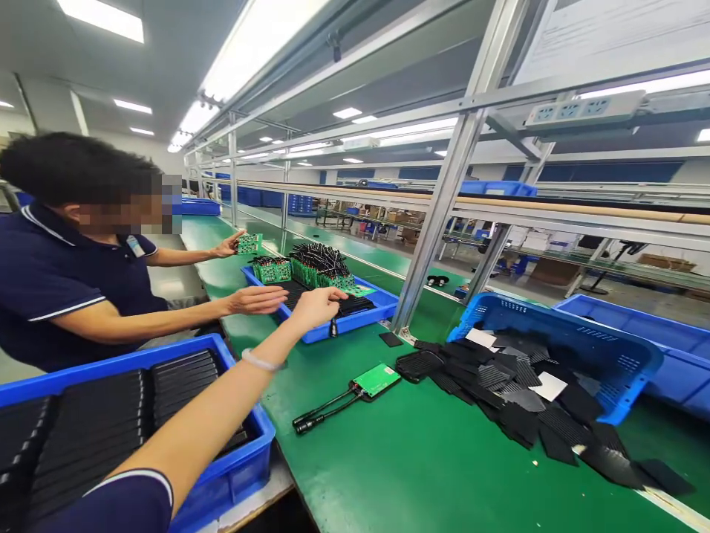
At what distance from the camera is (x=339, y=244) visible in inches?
251.35

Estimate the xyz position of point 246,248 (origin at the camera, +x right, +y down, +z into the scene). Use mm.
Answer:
(-398, -86, 885)

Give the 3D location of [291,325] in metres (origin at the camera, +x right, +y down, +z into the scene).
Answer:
(-0.095, 0.118, 0.354)

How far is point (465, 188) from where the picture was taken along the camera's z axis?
2.276 feet

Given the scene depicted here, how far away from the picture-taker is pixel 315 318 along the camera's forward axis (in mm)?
368

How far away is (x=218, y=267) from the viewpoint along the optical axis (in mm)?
2618

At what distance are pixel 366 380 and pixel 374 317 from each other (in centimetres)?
25.6

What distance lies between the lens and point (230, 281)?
2621 mm

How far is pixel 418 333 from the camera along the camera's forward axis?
0.83 m

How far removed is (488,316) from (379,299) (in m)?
0.35

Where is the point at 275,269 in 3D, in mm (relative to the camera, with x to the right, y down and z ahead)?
(-303, 13, 918)

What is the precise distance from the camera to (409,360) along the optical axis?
0.55m

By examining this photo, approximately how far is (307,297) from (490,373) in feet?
1.59

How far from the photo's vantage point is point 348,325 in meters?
0.67

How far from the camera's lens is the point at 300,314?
37.1 cm
